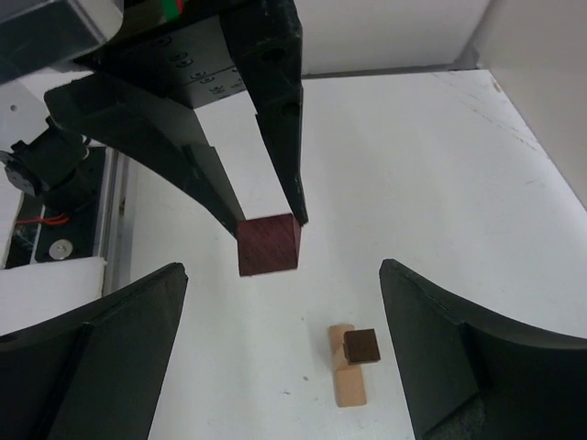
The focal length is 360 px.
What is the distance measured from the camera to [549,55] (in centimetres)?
60.3

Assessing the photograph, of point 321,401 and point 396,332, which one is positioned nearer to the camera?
point 396,332

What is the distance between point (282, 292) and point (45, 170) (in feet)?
1.044

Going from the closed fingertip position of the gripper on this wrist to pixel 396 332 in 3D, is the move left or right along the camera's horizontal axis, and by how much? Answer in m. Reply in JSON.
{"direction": "right", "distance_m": 0.041}

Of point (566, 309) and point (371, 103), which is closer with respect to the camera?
point (566, 309)

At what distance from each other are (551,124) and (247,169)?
0.523 m

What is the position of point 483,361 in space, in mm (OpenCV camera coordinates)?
(36, 26, 68)

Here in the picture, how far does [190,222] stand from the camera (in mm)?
522

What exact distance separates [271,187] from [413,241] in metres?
0.225

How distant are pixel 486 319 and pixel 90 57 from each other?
0.436 feet

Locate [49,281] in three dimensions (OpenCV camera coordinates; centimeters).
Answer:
(-31.6, 7.6, 46.1)

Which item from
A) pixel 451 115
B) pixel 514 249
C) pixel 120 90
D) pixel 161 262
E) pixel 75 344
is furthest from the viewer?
pixel 451 115

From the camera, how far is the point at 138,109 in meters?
0.121

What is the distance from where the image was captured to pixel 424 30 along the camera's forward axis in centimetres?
75.9

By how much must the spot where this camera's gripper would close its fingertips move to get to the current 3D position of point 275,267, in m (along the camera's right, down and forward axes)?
(-0.004, 0.003, 0.028)

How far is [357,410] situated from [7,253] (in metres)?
0.494

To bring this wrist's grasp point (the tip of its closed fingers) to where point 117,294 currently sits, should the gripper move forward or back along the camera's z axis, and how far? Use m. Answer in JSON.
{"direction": "back", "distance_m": 0.043}

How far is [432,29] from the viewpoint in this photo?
0.760 metres

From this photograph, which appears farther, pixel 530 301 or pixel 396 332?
pixel 530 301

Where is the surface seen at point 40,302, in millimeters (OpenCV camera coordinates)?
(-317, 100, 446)

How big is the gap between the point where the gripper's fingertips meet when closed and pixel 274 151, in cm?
5.1

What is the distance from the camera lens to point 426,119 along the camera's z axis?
66.1 cm

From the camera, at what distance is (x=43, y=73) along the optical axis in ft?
2.145

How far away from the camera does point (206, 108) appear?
25.24 inches

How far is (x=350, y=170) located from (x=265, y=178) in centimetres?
13.8

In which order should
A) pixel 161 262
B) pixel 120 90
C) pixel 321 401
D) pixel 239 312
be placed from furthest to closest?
pixel 161 262 > pixel 239 312 > pixel 321 401 > pixel 120 90

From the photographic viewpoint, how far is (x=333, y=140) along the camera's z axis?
0.620 meters
